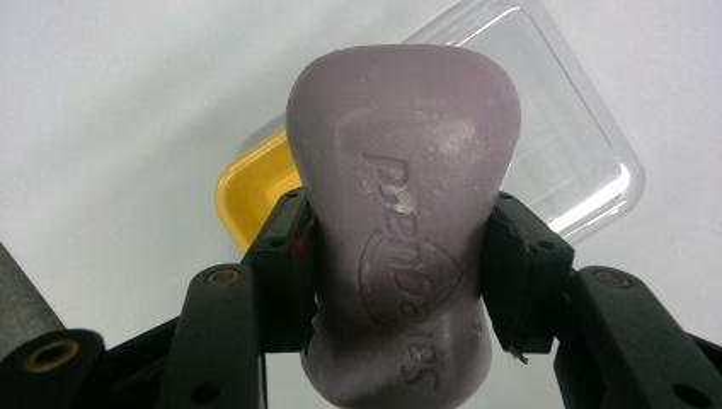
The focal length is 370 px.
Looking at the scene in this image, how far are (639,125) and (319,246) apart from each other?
0.200 meters

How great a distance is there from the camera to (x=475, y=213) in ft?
0.253

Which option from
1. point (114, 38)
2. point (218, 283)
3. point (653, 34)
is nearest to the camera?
point (218, 283)

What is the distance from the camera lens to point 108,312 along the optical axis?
9.16 inches

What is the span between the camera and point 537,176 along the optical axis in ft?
0.664

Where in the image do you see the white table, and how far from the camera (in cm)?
[103, 103], 21.6 cm

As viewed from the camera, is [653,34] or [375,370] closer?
[375,370]

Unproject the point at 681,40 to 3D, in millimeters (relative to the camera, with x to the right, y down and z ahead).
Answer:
(165, -85, 189)

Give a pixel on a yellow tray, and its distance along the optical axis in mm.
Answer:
(256, 183), 196 mm

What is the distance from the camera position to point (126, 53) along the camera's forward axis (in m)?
0.211

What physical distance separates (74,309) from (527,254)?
276 millimetres

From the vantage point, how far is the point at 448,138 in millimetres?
70

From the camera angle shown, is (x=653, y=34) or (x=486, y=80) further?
(x=653, y=34)

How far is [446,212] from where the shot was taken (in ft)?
0.241

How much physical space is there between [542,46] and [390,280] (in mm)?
179

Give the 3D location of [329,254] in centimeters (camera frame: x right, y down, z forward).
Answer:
(-0.7, 1.1, 8.0)

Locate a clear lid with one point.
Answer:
(578,154)

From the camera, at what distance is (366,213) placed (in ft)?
0.242

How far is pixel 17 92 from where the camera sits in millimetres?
220
